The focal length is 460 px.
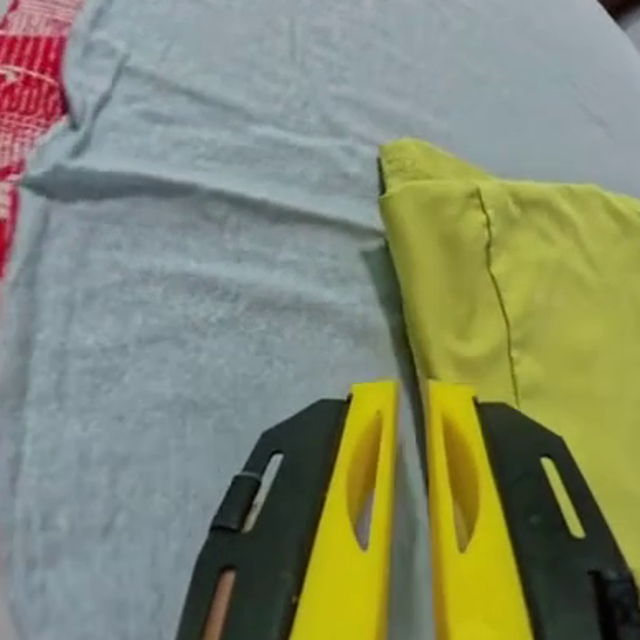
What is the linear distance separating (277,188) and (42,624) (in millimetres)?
243

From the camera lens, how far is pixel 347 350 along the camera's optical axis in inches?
10.11

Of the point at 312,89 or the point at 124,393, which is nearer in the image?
the point at 124,393

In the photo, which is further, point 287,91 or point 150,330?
point 287,91

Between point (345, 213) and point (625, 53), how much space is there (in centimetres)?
101.2

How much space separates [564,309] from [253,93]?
11.05 inches

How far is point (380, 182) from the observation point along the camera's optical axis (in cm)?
30.6

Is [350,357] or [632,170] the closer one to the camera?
[350,357]

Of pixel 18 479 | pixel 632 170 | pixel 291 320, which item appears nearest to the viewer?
pixel 18 479

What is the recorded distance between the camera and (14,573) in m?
0.151

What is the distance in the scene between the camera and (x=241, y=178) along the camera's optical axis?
25.7 cm

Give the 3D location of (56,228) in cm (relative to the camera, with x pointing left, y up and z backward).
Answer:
(12.4, 4.6, -20.5)

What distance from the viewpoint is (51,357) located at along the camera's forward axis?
0.188 metres

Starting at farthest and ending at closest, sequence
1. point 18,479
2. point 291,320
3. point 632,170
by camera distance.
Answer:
point 632,170 > point 291,320 > point 18,479

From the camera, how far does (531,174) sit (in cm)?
40.8

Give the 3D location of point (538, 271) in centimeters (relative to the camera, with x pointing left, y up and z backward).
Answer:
(-16.9, 4.3, -34.1)

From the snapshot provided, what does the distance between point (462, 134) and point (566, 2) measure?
64.2 cm

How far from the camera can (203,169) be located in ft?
0.812

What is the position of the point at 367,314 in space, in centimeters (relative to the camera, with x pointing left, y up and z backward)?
(-2.7, 0.4, -27.1)

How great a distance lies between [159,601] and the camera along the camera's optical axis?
173 mm

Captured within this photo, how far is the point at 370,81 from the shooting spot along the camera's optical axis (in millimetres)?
333

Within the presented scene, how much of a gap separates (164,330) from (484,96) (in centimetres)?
36.9

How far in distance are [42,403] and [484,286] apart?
26.4 centimetres
